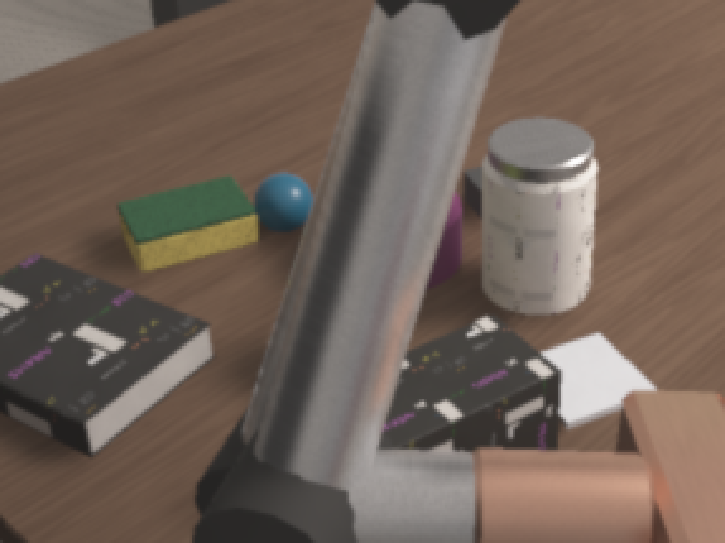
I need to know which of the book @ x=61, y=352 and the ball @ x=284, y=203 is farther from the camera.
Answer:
ball
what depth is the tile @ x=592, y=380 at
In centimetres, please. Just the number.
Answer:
83
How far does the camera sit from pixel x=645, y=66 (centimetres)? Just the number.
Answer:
126
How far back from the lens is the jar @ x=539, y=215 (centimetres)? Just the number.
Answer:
84
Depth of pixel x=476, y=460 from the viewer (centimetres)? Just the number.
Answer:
49
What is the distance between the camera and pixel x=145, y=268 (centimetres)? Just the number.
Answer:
97
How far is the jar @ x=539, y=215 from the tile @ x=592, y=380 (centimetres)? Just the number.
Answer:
12
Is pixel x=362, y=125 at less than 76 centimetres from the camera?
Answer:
Yes.
